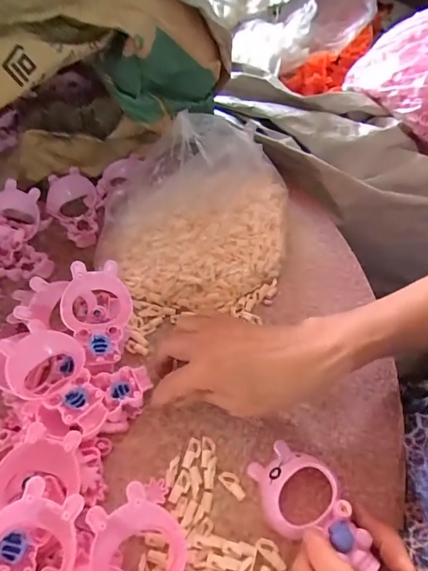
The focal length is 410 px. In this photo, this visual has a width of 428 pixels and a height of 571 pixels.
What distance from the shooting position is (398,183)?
20.02 inches

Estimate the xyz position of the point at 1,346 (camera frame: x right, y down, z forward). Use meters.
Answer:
(-0.178, 0.052, 0.345)

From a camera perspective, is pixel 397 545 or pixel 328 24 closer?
pixel 397 545

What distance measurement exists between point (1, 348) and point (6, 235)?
17.3 centimetres

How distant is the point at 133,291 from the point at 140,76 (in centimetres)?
24.3

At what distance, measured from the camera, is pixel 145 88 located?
1.597 ft

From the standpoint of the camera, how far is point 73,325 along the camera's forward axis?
372 millimetres

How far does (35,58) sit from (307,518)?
403mm

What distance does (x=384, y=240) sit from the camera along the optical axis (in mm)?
556

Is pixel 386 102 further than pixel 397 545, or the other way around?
pixel 386 102

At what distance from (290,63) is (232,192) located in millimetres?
342

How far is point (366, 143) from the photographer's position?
51.1 cm

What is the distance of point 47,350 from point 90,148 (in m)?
0.328

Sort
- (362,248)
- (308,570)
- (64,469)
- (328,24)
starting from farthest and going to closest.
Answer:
(328,24) > (362,248) > (64,469) > (308,570)

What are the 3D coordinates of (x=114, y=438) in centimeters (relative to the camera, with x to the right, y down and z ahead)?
(-8.5, 13.1, 35.4)

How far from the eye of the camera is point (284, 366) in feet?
0.982

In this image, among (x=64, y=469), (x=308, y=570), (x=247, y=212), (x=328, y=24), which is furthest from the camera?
(x=328, y=24)

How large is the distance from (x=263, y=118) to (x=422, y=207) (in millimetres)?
249

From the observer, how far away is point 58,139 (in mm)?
556

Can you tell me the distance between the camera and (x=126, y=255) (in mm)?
435

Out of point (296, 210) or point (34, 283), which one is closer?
point (34, 283)

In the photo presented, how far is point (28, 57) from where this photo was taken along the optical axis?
306 mm

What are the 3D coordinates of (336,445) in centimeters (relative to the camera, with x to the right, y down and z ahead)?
(10.2, 13.3, 34.4)
